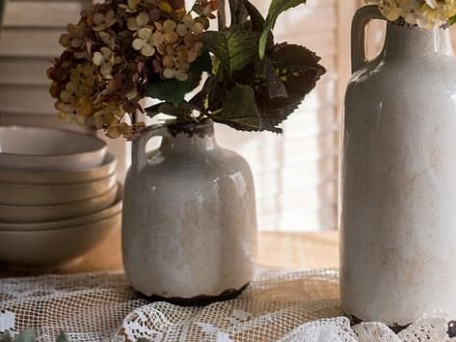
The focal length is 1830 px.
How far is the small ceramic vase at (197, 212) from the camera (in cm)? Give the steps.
Edges: (204, 123), (204, 300)
Real size: about 18.1 cm
Size in pixels = 300 - 123 = 177 px
Distance = focal length * real size / size in pixels = 1830 * 18.1 / 177 = 187.1 cm
